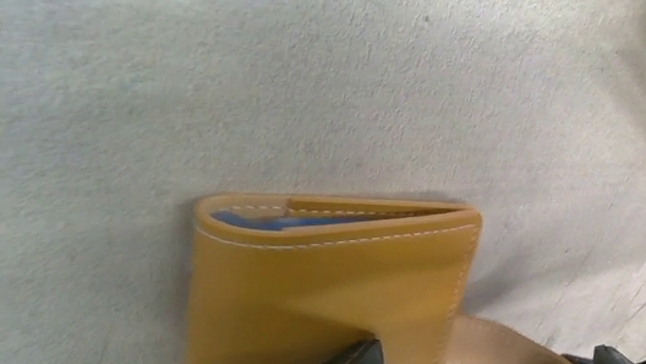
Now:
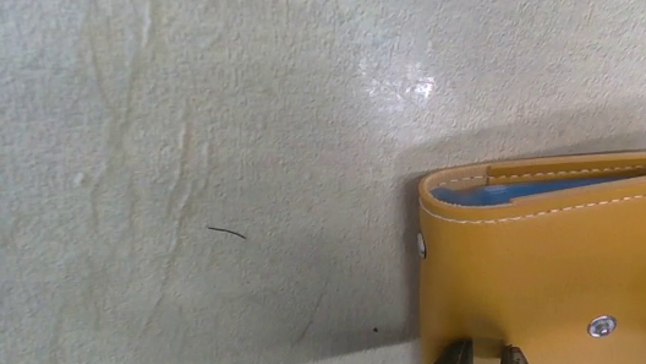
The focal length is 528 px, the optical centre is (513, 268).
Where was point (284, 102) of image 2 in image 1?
[15, 150]
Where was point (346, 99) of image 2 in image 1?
[98, 145]
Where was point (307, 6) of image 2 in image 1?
[25, 51]
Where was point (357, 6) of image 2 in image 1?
[93, 51]
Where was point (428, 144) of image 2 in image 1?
[208, 184]
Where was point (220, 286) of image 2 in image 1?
out of view
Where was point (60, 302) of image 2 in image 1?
out of view
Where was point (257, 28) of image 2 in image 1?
out of view
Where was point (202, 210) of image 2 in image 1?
out of view
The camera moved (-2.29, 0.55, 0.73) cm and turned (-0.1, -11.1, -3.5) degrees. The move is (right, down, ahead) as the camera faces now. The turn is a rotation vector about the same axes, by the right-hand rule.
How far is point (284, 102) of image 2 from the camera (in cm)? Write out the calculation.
Match in image 1: (15, 150)
Lens distortion: too large to triangulate
Depth: about 9.5 cm
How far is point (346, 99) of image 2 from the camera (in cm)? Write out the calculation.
Match in image 1: (98, 145)
Lens distortion: too large to triangulate
Depth: about 10.0 cm
